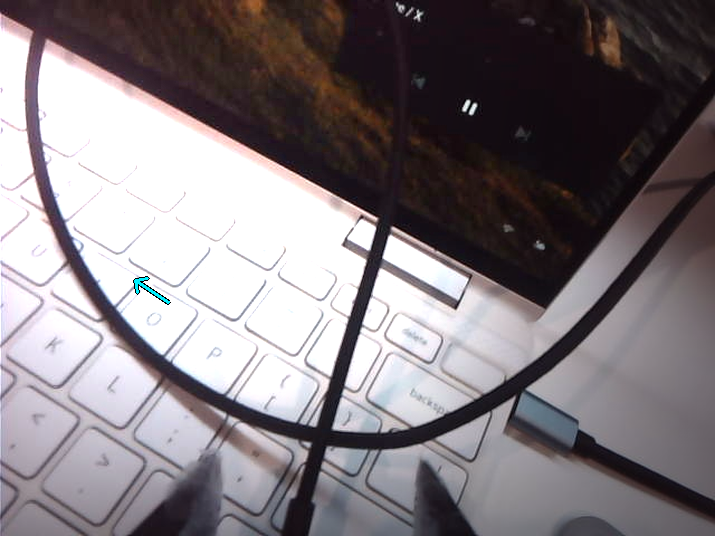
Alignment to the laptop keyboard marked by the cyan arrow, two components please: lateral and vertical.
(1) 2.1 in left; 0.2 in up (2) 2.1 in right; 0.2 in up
(1)
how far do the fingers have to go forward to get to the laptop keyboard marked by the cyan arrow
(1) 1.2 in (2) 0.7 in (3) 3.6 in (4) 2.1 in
(4)
